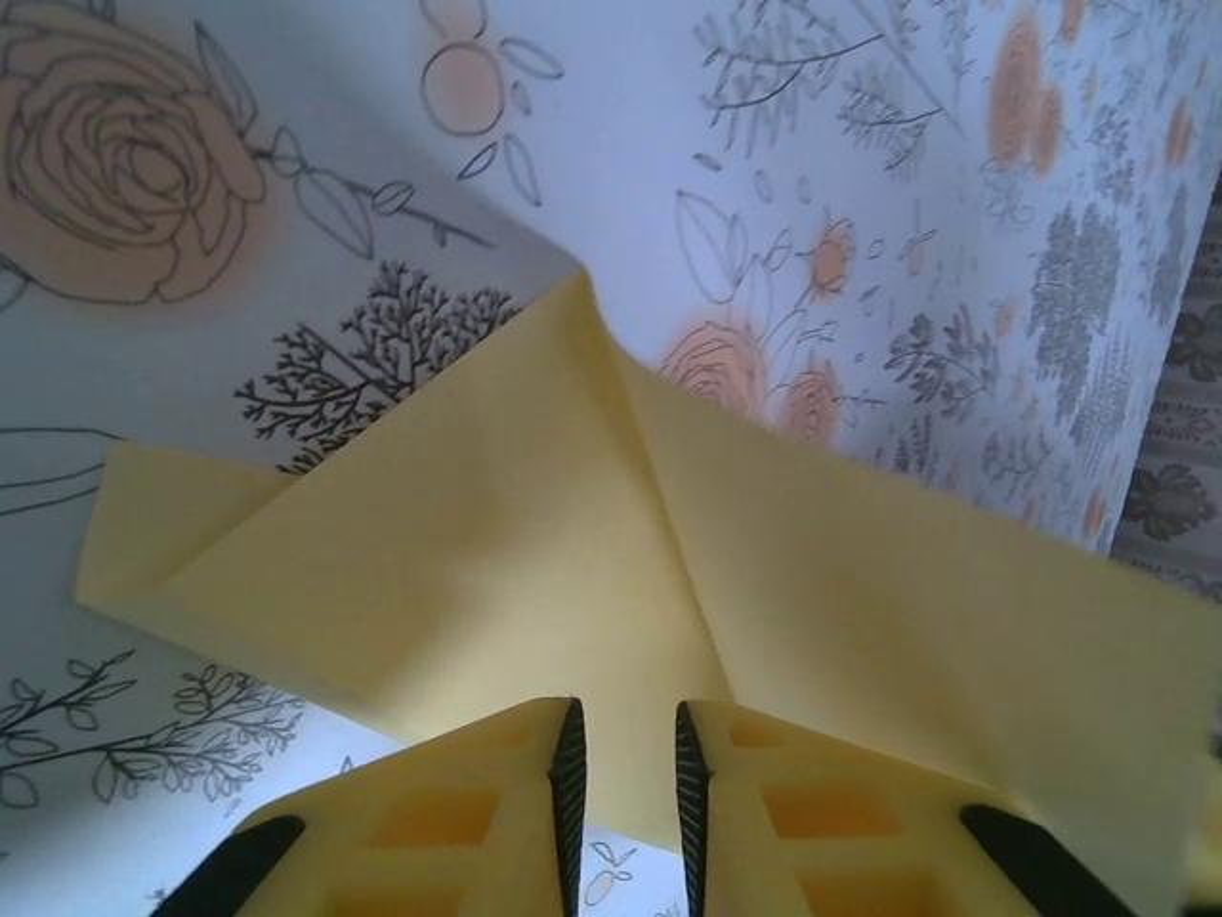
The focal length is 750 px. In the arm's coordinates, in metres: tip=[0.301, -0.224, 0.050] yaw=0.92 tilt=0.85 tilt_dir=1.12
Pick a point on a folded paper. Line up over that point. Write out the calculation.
Folded paper: at (573, 554)
Spot straight below the gripper: (483, 649)
Error right in the picture ≈ 0.018 m
Error up in the picture ≈ 0.010 m
Picture right, in the arm's axes = (cos(yaw), sin(yaw)) = (cos(0.92), sin(0.92)) = (0.606, 0.796)
Picture up, in the arm's axes = (-sin(yaw), cos(yaw)) = (-0.796, 0.606)
Move = error right × picture right + error up × picture up = 0.018 × (0.606, 0.796) + 0.010 × (-0.796, 0.606) = (0.003, 0.020) m
Goal = tip + move = (0.301, -0.224) + (0.003, 0.020) = (0.304, -0.204) m
Distance to move = √(0.003² + 0.020²) = 0.02022 m
Lined up before the move (within 0.02 m)? 0.02022 ≥ 0.02, so no
